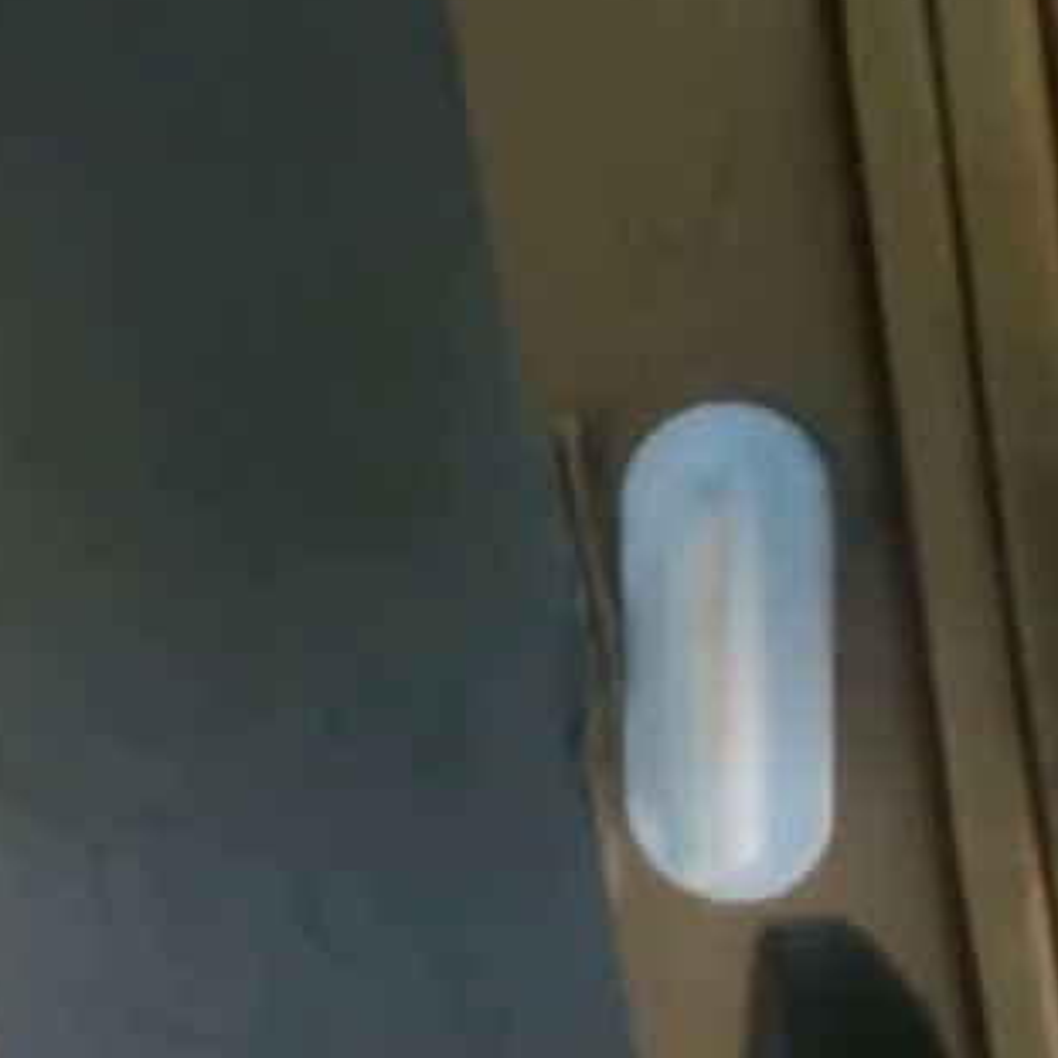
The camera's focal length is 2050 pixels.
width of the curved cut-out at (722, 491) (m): 0.015
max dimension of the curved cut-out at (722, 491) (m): 0.037
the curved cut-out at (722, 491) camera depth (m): 0.149
